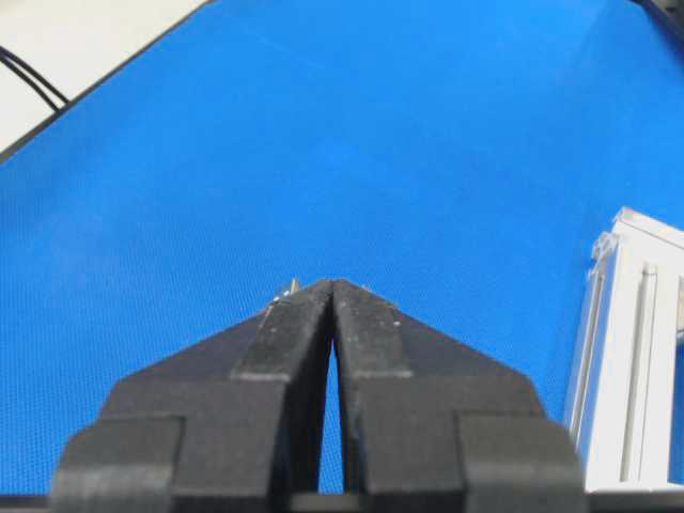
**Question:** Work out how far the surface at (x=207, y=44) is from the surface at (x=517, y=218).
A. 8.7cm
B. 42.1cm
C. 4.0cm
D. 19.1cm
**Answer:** D.

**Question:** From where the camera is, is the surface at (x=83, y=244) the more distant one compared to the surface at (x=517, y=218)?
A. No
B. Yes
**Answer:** A.

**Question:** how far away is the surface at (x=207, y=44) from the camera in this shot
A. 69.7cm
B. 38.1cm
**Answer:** B.

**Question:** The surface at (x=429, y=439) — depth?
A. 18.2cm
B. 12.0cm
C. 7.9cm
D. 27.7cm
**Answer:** C.

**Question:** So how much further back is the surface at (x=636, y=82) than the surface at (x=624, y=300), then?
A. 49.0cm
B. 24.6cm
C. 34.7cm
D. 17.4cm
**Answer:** D.

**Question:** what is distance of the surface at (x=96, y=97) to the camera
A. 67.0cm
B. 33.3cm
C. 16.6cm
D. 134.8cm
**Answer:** B.

